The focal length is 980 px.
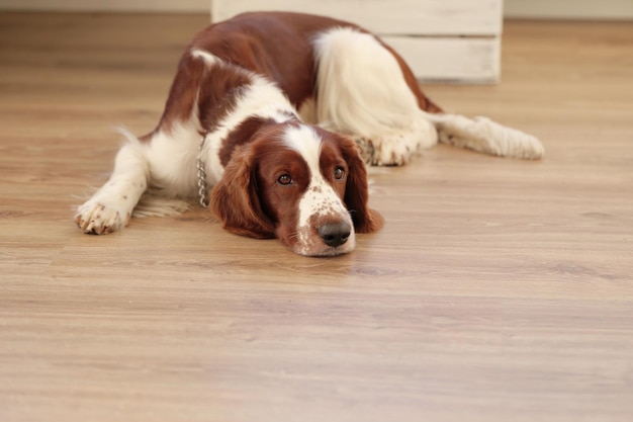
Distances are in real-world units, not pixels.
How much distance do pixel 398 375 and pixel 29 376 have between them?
0.63 meters

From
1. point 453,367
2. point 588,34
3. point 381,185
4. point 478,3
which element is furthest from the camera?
point 588,34

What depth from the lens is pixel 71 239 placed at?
7.60ft

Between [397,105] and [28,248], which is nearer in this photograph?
[28,248]

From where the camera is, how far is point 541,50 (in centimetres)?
473

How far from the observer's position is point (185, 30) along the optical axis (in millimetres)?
5211

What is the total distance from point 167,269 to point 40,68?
7.73ft

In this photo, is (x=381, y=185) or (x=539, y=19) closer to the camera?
(x=381, y=185)

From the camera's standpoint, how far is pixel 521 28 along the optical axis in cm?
531

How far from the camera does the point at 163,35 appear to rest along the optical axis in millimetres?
5062

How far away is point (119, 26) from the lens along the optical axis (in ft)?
17.3

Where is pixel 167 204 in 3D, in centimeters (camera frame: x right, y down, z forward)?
(-39, -2, 255)

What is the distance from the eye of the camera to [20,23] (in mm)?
5230

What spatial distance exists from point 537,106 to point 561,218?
1.25 metres

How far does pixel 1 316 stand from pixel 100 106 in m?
1.82

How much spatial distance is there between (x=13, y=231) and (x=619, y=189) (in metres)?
1.62

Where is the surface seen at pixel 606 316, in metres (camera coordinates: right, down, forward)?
(0.57, 0.21, 1.93)

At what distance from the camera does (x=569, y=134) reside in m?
3.29

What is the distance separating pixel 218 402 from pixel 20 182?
4.52 feet

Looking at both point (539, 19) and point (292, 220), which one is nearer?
point (292, 220)

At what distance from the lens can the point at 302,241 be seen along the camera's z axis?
2195 mm

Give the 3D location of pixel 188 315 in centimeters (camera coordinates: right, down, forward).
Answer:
(-25, 20, 191)

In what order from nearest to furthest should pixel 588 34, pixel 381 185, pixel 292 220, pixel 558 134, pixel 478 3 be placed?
pixel 292 220 < pixel 381 185 < pixel 558 134 < pixel 478 3 < pixel 588 34
